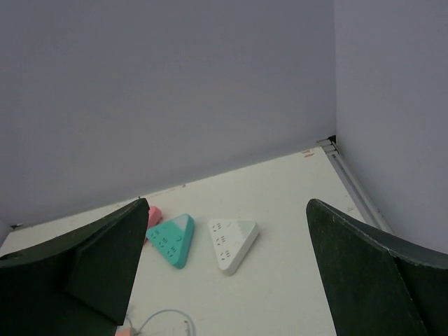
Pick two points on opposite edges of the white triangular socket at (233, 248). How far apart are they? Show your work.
True size ≈ 12.2 cm
Edge pixels: (233, 220), (233, 273)
Size in pixels = 273 - 220 = 53 px
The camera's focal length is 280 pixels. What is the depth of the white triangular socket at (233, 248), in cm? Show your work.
Distance from the camera = focal length × true size / size in pixels = 280 × 12.2 / 53 = 64.5 cm
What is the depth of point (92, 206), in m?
0.957
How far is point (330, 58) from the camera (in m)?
0.701
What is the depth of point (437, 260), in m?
0.077
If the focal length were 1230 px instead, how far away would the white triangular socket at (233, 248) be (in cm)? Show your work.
Distance from the camera = focal length × true size / size in pixels = 1230 × 12.2 / 53 = 283.1 cm
